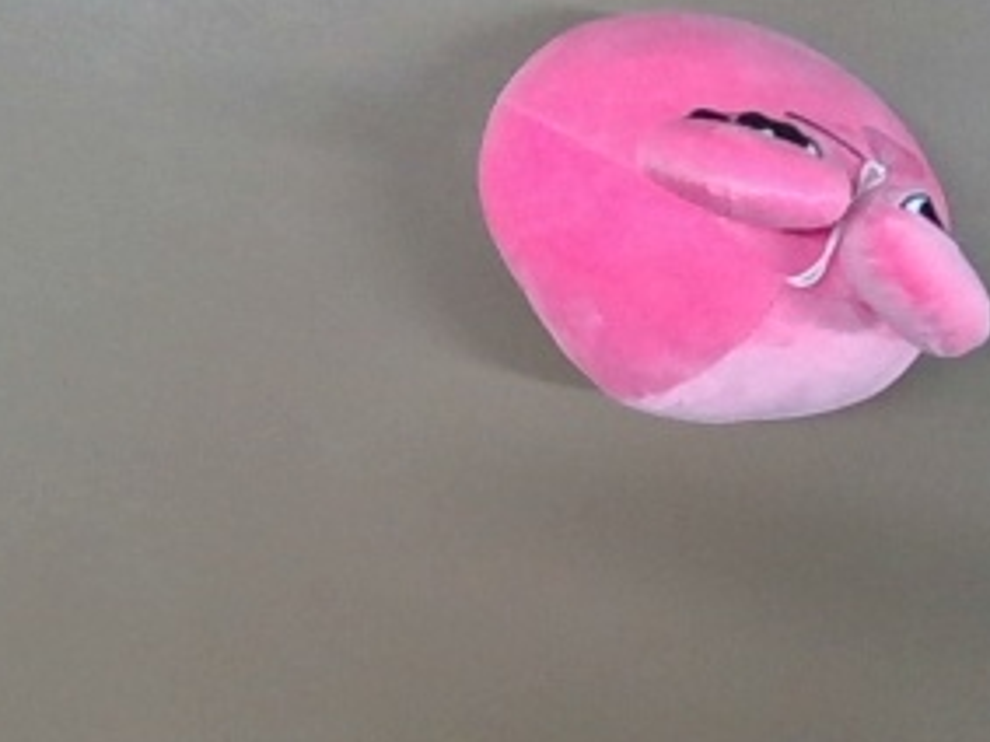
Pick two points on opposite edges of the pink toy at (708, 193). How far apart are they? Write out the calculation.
Physical size: about 16.1 cm
Endpoints: (626, 16), (809, 409)
Size in the image = sqrt((809 - 626)^2 + (409 - 16)^2) = 434 px
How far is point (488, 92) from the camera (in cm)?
58.0
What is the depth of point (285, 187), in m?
0.591
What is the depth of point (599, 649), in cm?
62.9
